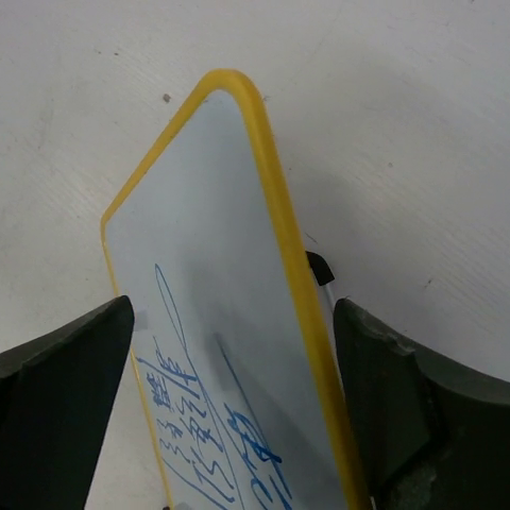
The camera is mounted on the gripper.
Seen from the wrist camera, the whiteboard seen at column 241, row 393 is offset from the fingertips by 0.3 cm right.
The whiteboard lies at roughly 15.5 cm from the camera.
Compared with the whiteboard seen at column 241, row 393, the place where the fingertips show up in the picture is higher.
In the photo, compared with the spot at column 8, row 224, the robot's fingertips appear lower.
